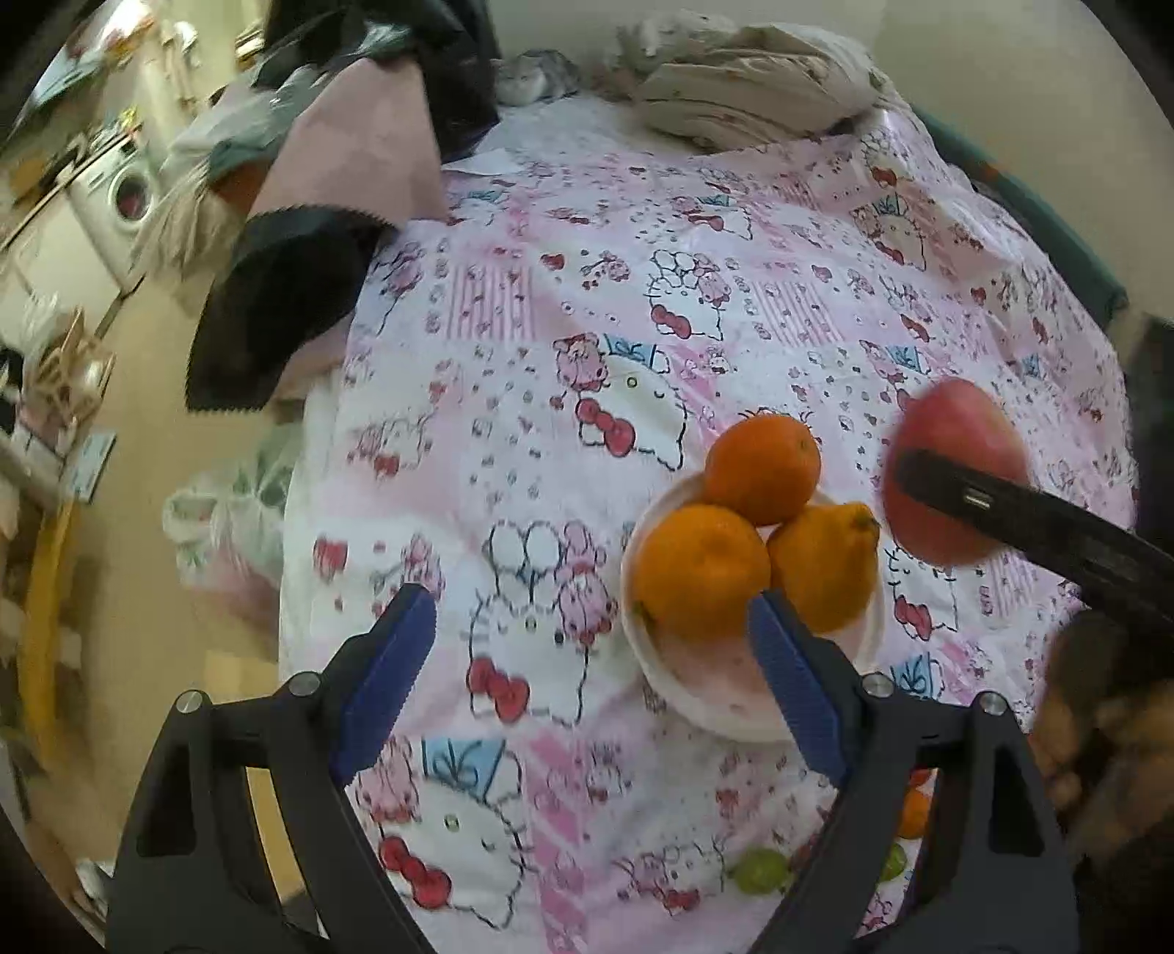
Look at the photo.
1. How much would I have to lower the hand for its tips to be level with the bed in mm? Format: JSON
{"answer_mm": 154}
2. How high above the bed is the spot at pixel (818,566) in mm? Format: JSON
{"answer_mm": 65}
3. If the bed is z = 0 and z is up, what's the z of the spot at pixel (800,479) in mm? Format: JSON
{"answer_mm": 75}
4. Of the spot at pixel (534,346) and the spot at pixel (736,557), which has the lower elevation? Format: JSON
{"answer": "spot at pixel (534,346)"}
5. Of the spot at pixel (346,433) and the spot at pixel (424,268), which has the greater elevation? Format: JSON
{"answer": "spot at pixel (424,268)"}
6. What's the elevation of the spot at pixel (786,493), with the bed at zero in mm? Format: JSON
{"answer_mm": 67}
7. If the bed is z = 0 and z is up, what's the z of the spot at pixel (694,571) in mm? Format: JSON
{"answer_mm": 57}
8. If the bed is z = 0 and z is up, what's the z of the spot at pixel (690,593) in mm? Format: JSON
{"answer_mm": 51}
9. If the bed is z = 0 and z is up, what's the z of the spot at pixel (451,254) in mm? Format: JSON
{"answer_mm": 23}
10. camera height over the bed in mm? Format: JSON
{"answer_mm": 283}
